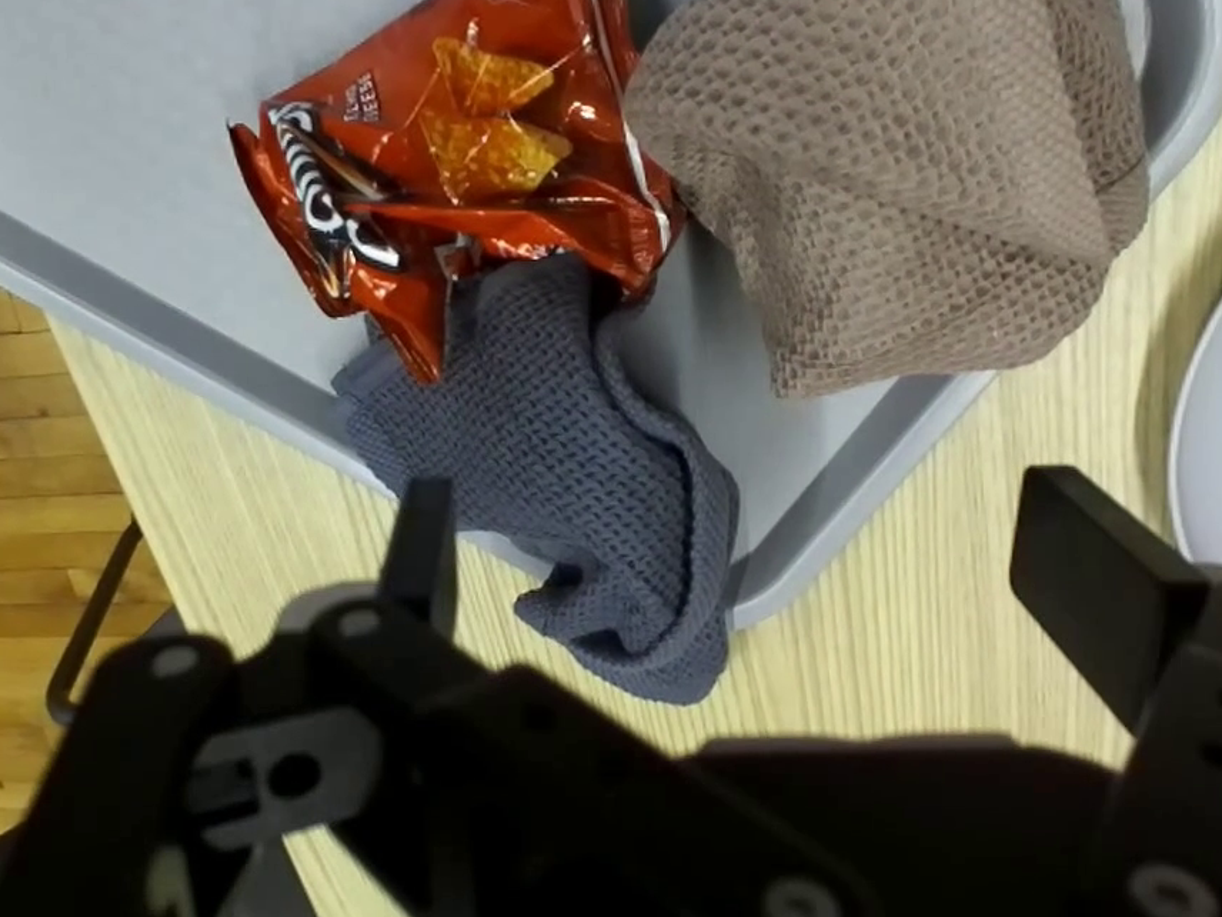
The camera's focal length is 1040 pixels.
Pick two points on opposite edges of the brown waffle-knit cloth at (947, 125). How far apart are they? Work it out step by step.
Actual size ~ 12.5 cm
Endpoints: (665, 166), (1138, 98)
Size in the image = sqrt((1138 - 665)**2 + (166 - 98)**2) = 478 px
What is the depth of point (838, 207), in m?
0.260
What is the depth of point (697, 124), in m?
0.247
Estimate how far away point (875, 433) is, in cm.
37.5
